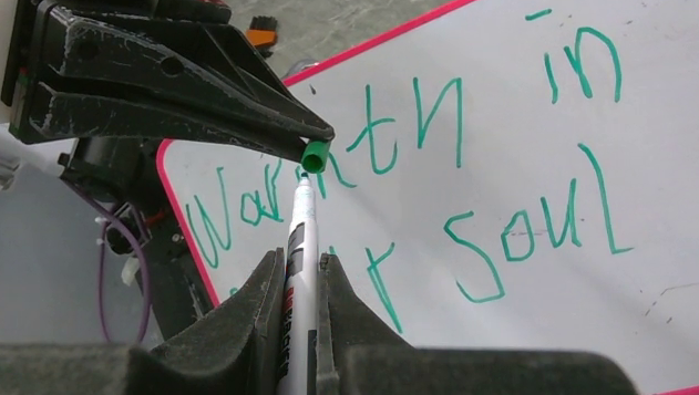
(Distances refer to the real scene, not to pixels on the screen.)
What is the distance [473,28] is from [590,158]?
11.3 cm

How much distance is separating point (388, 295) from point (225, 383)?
30.9cm

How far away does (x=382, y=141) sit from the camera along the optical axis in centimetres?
34.0

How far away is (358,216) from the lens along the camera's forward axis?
0.351m

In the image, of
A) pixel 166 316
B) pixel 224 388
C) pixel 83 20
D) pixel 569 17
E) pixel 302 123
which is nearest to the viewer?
pixel 224 388

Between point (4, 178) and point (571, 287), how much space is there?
32.72 inches

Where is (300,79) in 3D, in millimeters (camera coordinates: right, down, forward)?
(-36, -85, 345)

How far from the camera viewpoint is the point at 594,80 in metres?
0.309

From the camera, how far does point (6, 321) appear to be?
64.3 centimetres

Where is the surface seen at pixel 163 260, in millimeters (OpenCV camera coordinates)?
(-221, 75, 555)

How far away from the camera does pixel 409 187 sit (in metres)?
0.342

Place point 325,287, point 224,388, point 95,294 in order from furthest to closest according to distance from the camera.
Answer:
point 95,294
point 325,287
point 224,388

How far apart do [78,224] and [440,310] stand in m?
0.544

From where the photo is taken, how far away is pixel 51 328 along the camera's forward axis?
1.984ft

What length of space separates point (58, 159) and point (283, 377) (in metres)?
0.467

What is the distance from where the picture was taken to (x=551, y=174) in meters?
0.322

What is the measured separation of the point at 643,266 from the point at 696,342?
6.1 centimetres

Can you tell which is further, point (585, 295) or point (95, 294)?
point (95, 294)

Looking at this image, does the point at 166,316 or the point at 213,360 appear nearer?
the point at 213,360

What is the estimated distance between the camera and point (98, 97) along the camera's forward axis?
184mm

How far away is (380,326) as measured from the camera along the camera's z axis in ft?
0.294

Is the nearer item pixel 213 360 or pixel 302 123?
pixel 213 360

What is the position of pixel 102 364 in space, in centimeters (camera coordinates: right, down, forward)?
(-1.8, 1.2, 3.3)
